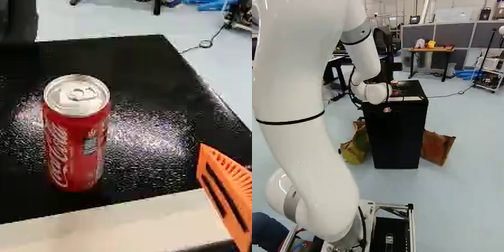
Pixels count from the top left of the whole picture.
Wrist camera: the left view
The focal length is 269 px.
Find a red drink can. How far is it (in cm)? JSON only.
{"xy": [77, 133], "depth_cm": 21.3}
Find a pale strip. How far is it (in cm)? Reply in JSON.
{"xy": [67, 247], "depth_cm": 22.5}
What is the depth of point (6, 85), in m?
0.394
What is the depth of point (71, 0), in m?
2.956
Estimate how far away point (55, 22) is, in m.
2.556
